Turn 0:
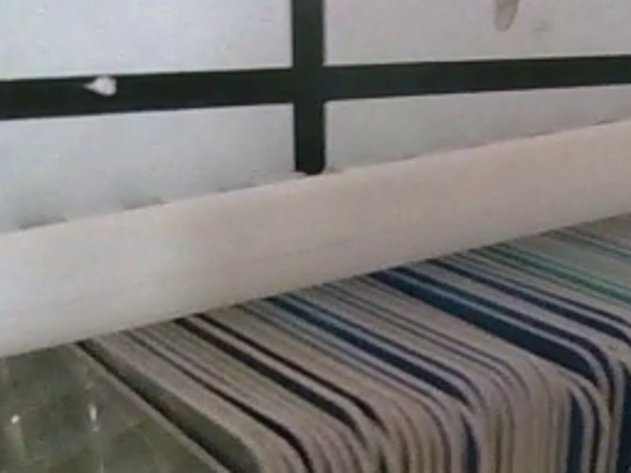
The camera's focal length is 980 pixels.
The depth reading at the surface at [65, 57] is 10 cm.
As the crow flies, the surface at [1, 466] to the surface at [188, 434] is 5 cm.
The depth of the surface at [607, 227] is 8 cm.
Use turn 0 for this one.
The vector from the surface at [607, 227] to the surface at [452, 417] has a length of 3 cm.
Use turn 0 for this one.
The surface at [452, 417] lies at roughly 6 cm from the camera.
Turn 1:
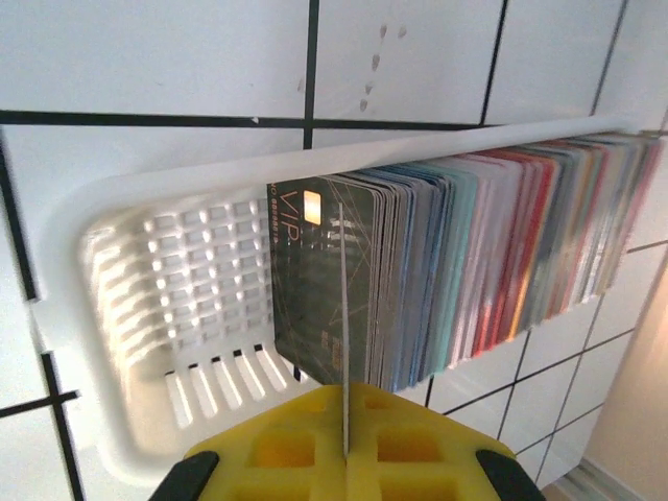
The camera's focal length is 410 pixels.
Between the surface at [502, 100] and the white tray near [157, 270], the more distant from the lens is the surface at [502, 100].
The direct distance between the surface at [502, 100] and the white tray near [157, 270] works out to 19 cm.
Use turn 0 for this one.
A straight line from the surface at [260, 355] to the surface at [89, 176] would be 4 cm long.
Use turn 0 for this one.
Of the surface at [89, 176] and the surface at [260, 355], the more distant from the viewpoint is the surface at [89, 176].
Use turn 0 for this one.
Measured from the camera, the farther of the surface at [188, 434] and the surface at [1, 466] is the surface at [1, 466].
